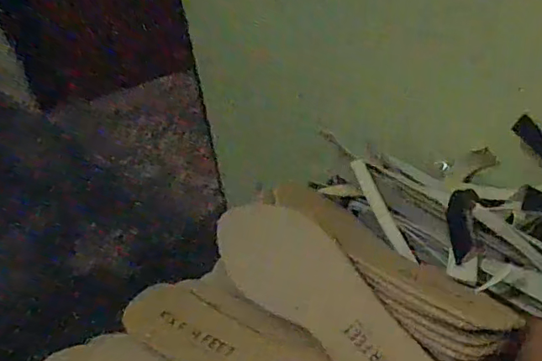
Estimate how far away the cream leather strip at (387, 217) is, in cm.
46.4
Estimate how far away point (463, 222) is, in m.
0.43
